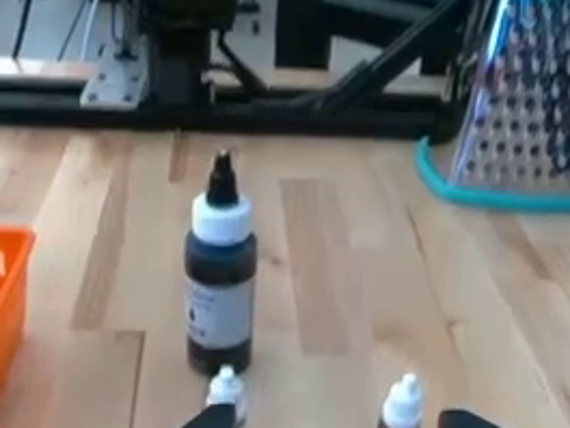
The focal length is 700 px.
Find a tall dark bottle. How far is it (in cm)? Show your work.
Location: (219, 273)
Endpoints: (184, 261), (255, 261)
Size in the image = 255 − 184 = 71 px
Physical size ≈ 3.4 cm
Depth = focal length × physical size ÷ size in the image = 700 × 3.4 ÷ 71 = 33.5 cm
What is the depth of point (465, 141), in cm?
53.4
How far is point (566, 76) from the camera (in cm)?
50.7
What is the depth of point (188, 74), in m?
0.600
